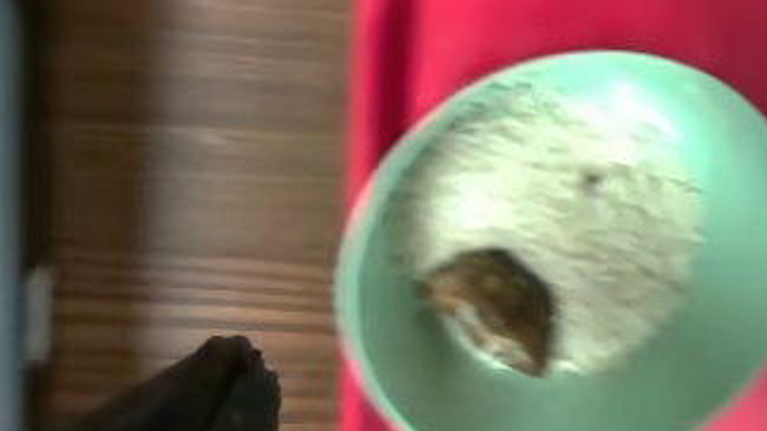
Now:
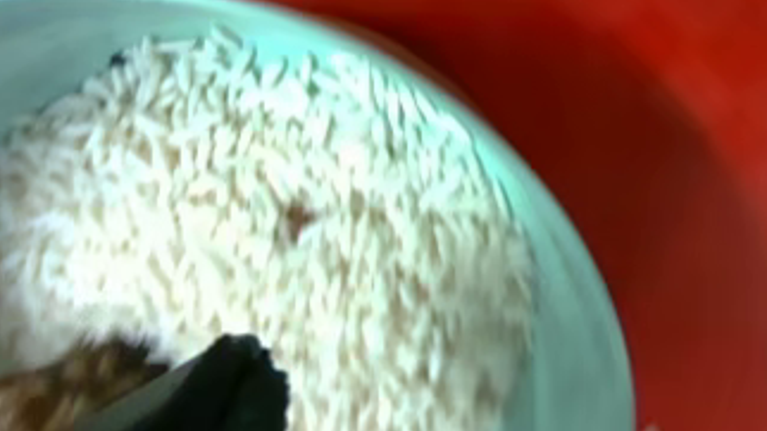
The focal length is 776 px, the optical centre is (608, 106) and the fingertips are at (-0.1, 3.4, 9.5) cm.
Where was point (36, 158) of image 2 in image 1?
[450, 141]
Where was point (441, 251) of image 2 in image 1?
[661, 199]
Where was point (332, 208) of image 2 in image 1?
[607, 172]
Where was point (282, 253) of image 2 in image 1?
[581, 197]
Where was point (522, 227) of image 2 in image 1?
[703, 187]
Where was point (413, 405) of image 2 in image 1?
[643, 286]
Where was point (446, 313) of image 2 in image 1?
[660, 234]
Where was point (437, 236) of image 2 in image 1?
[659, 191]
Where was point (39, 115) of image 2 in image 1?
[456, 118]
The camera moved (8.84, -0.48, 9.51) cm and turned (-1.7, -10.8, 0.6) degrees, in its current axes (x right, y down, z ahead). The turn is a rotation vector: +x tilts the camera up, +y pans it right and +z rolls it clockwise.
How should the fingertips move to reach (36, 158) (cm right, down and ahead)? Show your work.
In image 1: (450, 141)
Lens distortion: small
With the camera's turn undone = (450, 141) rotated by (1.7, 10.8, -0.6) degrees = (599, 118)
Shift in x = 599 - 36 = 563 px
Pixels from centre = 599 - 608 = -9 px
Depth = (focal length * move right - pixels from centre * move ahead) / shift = (776 * 8.84 - (-9) * 9.51) / 563 = (6859.84 - (-85.59)) / 563 = 6945.43 / 563 = 12.3 cm
Right of the camera = (x - centre x) * depth / focal length = (36 - 608) * 12.3 / 776 = -9.1 cm
Down from the camera = (y - centre y) * depth / focal length = (158 - 106) * 12.3 / 776 = 0.8 cm
Offset = (right, down, depth) - fingertips = (-9.1, 0.8, 12.3) - (-0.1, 3.4, 9.5) = (-9.0, -2.6, 2.8) cm
Would the fingertips close on that exact spot? no
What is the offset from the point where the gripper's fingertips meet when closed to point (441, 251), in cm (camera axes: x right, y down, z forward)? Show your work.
In image 1: (661, 199)
Lens distortion: small
With the camera's turn undone = (661, 199) rotated by (1.7, 10.8, -0.6) degrees = (812, 177)
Shift in x = 812 - 441 = 371 px
Pixels from centre = 812 - 608 = 204 px
Depth = (focal length * move right - pixels from centre * move ahead) / shift = (776 * 8.84 - 204 * 9.51) / 371 = (6859.84 - 1940.04) / 371 = 4919.8 / 371 = 13.3 cm
Right of the camera = (x - centre x) * depth / focal length = (441 - 608) * 13.3 / 776 = -2.9 cm
Down from the camera = (y - centre y) * depth / focal length = (251 - 106) * 13.3 / 776 = 2.5 cm
Offset = (right, down, depth) - fingertips = (-2.9, 2.5, 13.3) - (-0.1, 3.4, 9.5) = (-2.8, -0.9, 3.8) cm
Would the fingertips close on that exact spot? no
